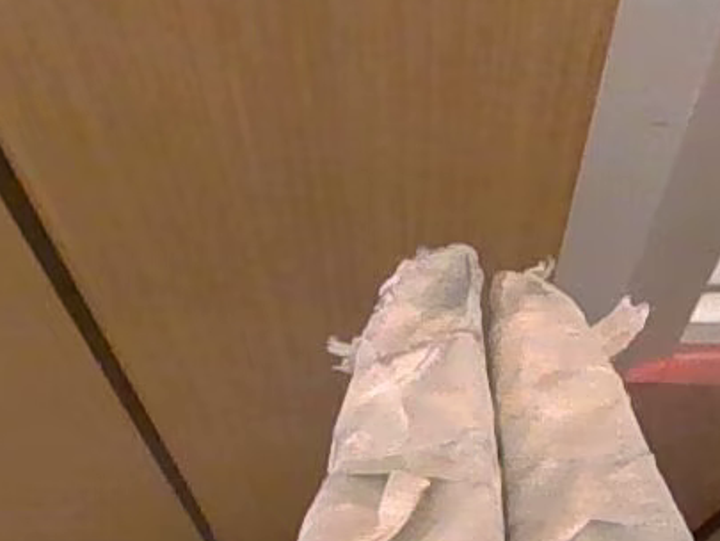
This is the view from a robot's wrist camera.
Can you estimate how far the surface at (262, 467) is from the surface at (228, 518)?

0.08 m

Is the surface at (228, 518) farther from the camera than the surface at (104, 228), or is it the other way around?

the surface at (228, 518)

What's the distance from my viewpoint to the surface at (153, 41)?

0.27 m

Camera distance of the surface at (262, 467)?

0.53 m

How far off is the surface at (708, 385) from the surface at (694, 239)?

0.20 m

Distance of the surface at (301, 221) from the lens?

0.34 m

If I drew a straight line from the surface at (104, 228) to the surface at (153, 41), how long would it be?

0.09 m

Of the surface at (708, 385) and the surface at (694, 239), which one is farther from the camera?

the surface at (708, 385)

